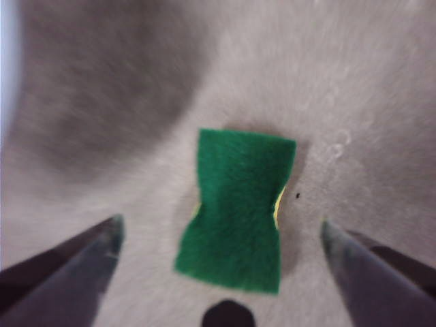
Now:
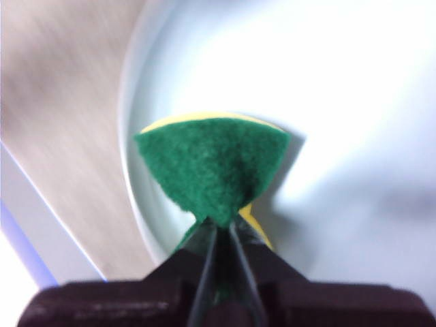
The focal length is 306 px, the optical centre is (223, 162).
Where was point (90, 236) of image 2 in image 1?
out of view
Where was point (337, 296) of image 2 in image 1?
on the gripper
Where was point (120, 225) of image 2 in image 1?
out of view
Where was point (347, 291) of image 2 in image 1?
on the gripper
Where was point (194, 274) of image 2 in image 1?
on the gripper
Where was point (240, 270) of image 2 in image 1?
on the gripper
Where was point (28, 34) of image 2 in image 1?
out of view
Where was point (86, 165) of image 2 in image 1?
out of view
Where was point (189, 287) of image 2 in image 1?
on the gripper
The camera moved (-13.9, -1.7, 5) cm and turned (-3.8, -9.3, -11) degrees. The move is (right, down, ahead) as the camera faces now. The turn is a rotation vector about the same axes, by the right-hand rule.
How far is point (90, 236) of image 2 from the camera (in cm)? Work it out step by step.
Same point in image 1: out of view, so can't triangulate
Depth ≈ 24.8 cm
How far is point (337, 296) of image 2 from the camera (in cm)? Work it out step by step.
Same point in image 1: it moves with the camera, so can't triangulate
Depth ≈ 5.6 cm
